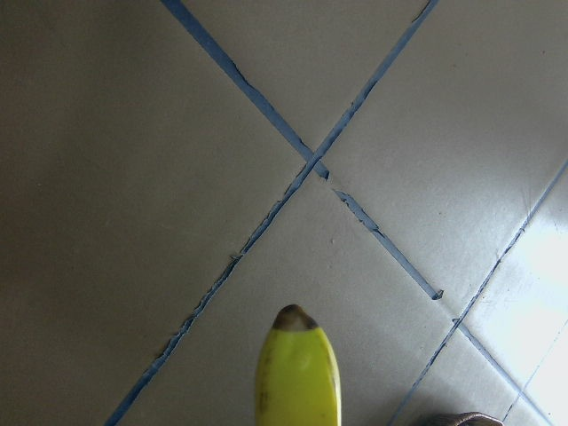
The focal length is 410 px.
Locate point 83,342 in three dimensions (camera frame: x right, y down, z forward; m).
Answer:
(-0.149, 0.094, 0.307)

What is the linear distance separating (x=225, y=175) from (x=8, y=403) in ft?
0.74

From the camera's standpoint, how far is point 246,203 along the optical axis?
13.65 inches

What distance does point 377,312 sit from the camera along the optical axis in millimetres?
495

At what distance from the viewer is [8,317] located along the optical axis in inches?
10.74

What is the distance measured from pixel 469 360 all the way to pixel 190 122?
605 millimetres

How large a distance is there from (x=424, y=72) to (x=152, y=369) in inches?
14.85

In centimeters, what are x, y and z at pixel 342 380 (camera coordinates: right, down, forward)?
(7.0, 19.9, 49.8)

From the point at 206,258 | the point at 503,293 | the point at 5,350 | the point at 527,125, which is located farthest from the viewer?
the point at 503,293

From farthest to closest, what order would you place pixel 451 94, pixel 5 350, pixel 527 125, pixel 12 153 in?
pixel 527 125 > pixel 451 94 > pixel 5 350 > pixel 12 153

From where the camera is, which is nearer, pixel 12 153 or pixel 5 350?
pixel 12 153

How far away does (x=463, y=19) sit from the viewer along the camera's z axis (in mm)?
421

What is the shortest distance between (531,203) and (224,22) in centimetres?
54.3

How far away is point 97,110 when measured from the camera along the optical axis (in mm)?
264

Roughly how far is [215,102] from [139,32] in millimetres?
68

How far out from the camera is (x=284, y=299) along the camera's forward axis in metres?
0.41

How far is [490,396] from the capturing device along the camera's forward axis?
766 mm

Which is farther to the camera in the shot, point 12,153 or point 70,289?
point 70,289

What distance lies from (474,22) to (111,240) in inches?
16.28

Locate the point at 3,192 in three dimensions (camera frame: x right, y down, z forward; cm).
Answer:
(-17.0, -1.4, 25.0)

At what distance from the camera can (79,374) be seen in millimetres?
313

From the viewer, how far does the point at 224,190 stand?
1.087ft

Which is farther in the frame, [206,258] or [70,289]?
[206,258]
